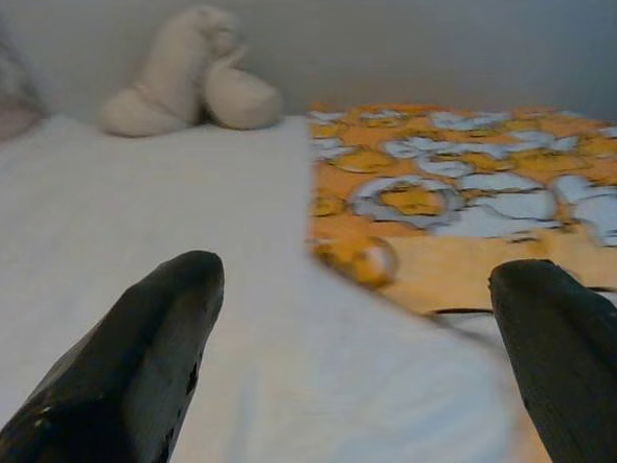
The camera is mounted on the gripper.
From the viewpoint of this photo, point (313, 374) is 364 mm away.
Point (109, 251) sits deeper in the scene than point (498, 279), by 475 mm.
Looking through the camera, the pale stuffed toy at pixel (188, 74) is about 1104 mm away.
